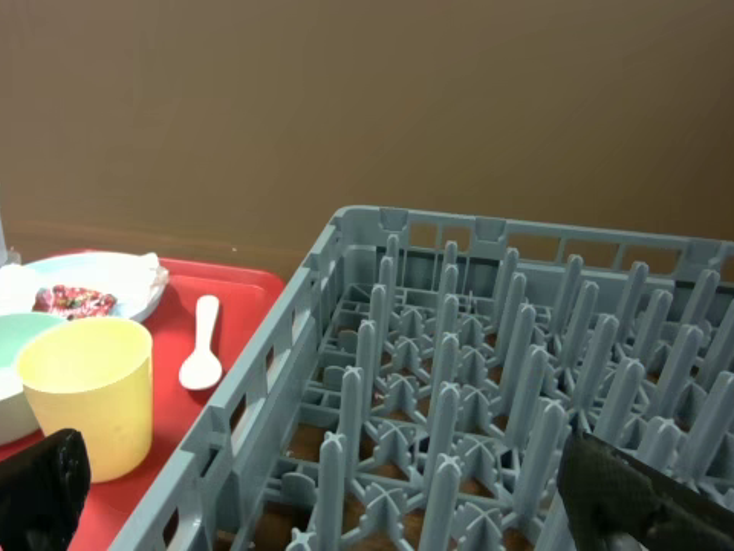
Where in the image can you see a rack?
<528, 384>
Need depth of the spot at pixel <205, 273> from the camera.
21.8 inches
